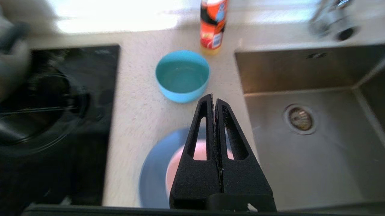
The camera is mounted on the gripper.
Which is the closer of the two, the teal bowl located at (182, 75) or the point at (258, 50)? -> the teal bowl located at (182, 75)
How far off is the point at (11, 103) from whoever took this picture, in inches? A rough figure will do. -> 16 inches
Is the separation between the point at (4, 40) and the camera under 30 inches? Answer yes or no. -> yes
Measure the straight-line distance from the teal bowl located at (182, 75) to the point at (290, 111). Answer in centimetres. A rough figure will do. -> 43 centimetres
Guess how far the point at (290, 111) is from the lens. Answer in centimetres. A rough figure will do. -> 66 centimetres
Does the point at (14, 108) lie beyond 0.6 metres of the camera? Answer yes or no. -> no
